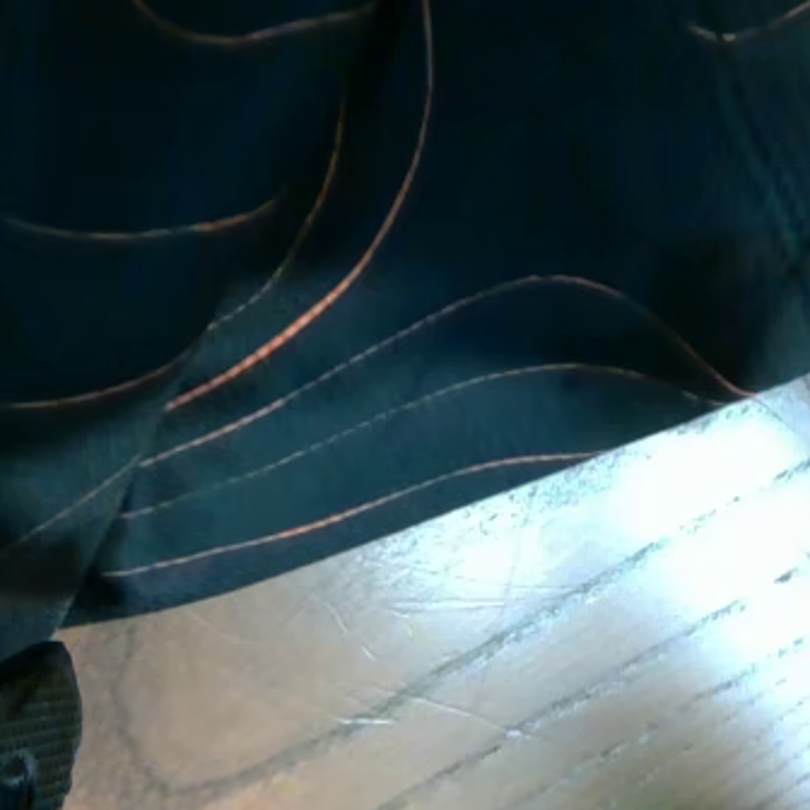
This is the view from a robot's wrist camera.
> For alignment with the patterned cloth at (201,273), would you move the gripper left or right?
Left
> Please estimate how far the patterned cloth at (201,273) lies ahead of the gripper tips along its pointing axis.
Approximately 7 mm
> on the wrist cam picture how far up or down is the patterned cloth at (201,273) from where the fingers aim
51 mm up
